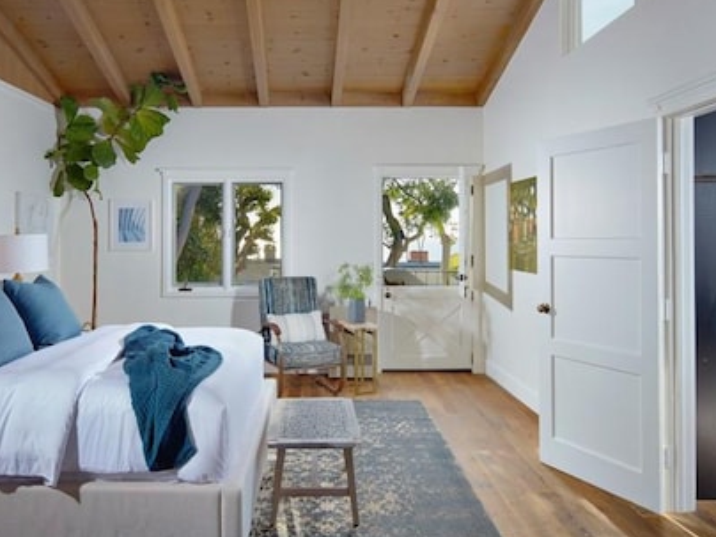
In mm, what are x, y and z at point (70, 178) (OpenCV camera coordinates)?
(-2600, -815, 5395)

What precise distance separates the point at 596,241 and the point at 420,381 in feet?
8.93

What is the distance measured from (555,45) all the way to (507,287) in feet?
6.63

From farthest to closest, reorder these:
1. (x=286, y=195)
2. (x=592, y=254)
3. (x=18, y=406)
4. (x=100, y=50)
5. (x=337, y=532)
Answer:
1. (x=286, y=195)
2. (x=100, y=50)
3. (x=592, y=254)
4. (x=337, y=532)
5. (x=18, y=406)

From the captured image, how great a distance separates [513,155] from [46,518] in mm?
4300

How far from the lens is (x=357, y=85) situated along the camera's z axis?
5975mm

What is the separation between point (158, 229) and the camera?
597cm

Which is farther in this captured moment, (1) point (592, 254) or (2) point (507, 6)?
(2) point (507, 6)

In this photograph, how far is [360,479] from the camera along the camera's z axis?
352 centimetres

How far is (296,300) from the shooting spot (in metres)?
5.67

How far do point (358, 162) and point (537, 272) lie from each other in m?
2.37

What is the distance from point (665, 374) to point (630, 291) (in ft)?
1.42

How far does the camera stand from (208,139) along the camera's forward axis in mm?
5937

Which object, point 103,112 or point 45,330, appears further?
point 103,112

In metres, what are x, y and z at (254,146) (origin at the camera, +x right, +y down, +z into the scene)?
(-1.02, -1.20, 5.99)

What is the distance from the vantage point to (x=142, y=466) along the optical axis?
2405 mm

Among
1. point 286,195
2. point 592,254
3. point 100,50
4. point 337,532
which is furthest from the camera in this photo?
point 286,195

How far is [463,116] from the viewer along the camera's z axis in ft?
20.3

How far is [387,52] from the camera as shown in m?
5.39

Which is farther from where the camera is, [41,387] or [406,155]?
[406,155]

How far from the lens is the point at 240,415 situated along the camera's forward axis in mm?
2760

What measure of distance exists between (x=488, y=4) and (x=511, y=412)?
3.14 metres

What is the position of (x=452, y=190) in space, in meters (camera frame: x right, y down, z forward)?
(0.93, -0.78, 6.28)
